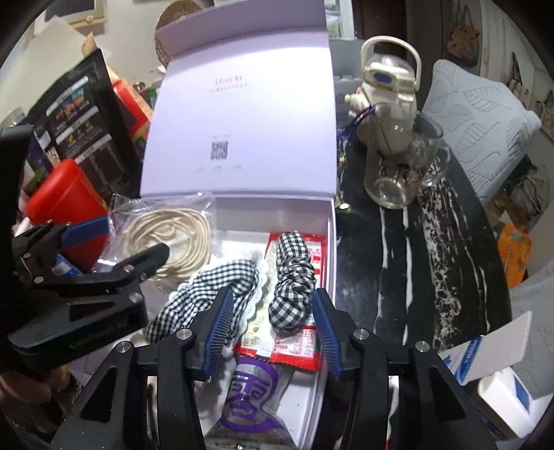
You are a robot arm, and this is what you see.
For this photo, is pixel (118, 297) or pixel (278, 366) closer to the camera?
In the comparison between pixel (118, 297) and pixel (278, 366), the closer to the camera is pixel (118, 297).

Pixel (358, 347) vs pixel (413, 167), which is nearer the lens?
Comparing pixel (358, 347) and pixel (413, 167), the smaller distance from the camera belongs to pixel (358, 347).

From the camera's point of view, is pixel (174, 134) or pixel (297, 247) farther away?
As for pixel (297, 247) and pixel (174, 134), the farther away is pixel (174, 134).

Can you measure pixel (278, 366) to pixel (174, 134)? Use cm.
The straight-line distance between pixel (278, 366) and pixel (174, 134) is 24.8 centimetres.

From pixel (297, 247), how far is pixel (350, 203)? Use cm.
From pixel (297, 247) to pixel (350, 203) it is 12.3 centimetres.

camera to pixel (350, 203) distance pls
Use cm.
Pixel (350, 203) sits 25.0 centimetres from the camera.

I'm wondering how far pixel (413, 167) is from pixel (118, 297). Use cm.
A straight line from pixel (118, 297) to pixel (413, 167) would be 25.7 centimetres long.

